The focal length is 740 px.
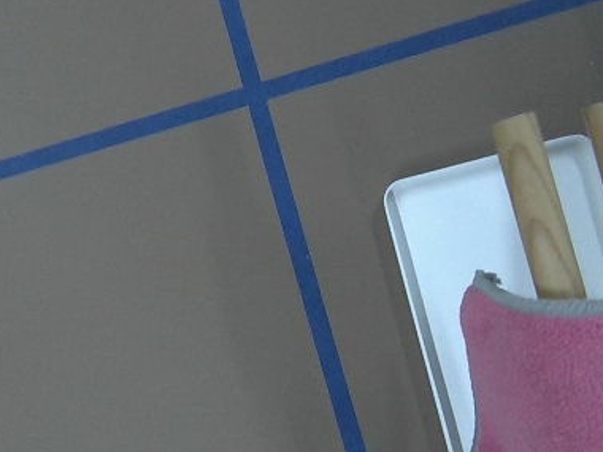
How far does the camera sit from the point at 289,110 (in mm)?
384

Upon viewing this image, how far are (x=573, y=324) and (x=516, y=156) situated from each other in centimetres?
5.6

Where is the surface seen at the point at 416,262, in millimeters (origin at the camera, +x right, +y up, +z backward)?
(58, -18, -376)

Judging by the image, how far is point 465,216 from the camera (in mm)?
376

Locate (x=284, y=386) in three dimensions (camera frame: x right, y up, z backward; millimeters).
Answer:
(-9, -82, -377)

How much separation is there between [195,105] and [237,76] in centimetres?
2.6

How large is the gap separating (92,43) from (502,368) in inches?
10.54

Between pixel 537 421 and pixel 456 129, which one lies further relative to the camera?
pixel 456 129

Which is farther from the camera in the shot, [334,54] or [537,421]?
[334,54]

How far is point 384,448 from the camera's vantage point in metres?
0.374

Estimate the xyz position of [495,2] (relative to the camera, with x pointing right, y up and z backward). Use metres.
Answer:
(0.100, 0.115, -0.383)

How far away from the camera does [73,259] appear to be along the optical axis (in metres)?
0.385

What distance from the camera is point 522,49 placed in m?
0.381

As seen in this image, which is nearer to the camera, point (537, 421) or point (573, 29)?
point (537, 421)

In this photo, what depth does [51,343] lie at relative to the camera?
38.4cm

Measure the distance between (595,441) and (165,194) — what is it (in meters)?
0.236

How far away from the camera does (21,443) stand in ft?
1.252

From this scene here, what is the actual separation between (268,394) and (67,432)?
4.22 inches

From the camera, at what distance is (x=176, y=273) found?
15.06 inches

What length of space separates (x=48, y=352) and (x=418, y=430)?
0.194 meters

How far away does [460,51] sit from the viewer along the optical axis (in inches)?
15.05
